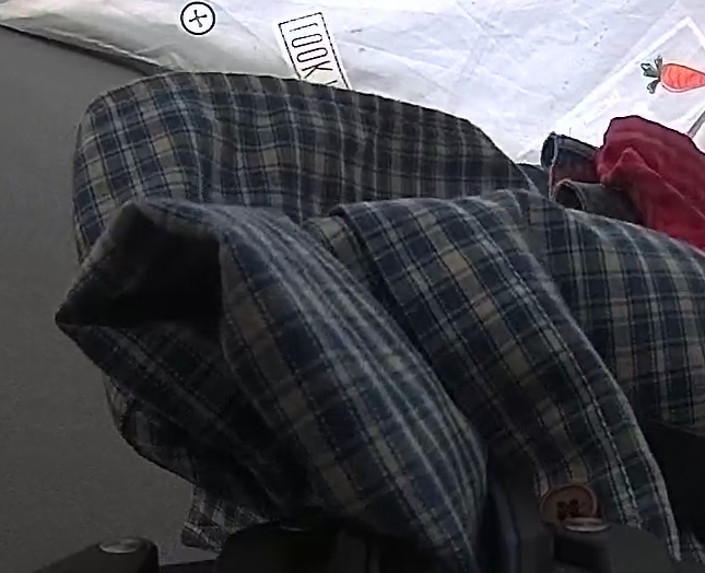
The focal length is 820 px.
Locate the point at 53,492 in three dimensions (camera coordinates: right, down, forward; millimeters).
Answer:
(-133, 89, 333)

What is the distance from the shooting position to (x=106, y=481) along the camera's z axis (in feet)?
1.155

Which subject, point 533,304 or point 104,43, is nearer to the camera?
point 533,304

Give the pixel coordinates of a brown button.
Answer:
(568,503)

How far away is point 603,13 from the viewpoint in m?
0.704

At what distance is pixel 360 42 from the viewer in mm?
704

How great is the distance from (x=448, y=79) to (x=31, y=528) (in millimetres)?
564

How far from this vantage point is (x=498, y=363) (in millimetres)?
141

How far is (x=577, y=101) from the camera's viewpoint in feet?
2.492

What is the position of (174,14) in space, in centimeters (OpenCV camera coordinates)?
(-15.5, -22.9, 65.6)

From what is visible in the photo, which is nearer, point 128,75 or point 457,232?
point 457,232

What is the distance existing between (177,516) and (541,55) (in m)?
0.556

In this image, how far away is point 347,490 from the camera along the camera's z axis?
110mm

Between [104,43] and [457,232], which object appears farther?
[104,43]

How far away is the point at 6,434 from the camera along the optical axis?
0.342 metres

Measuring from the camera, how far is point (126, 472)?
0.361m

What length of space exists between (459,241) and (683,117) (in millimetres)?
703

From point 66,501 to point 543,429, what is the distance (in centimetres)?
25.9
